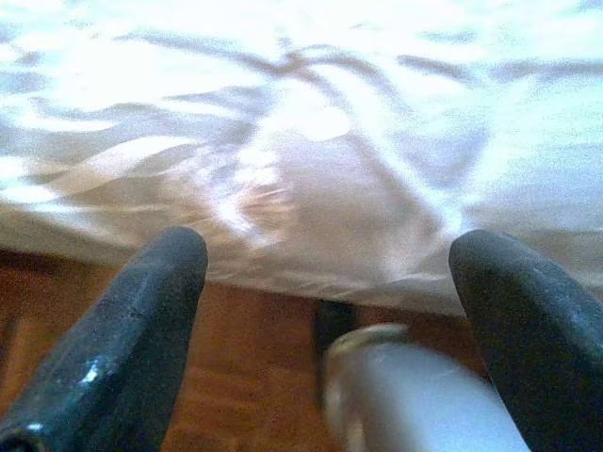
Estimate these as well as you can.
1. How much more distant from the viewpoint is the spot at pixel (529, 191) than the spot at pixel (524, 384) (m)?
0.149 meters
2. What depth does the camera see the spot at pixel (246, 26) at (m)?
0.229 meters
3. How far away does the spot at pixel (8, 159) sit from the point where this was shot (m)?
0.230 meters
4. In this picture, how far from the camera is the spot at pixel (169, 46) (m)?
0.228 meters
5. Distance of the spot at pixel (585, 176) from the lens (m)?
0.219 meters
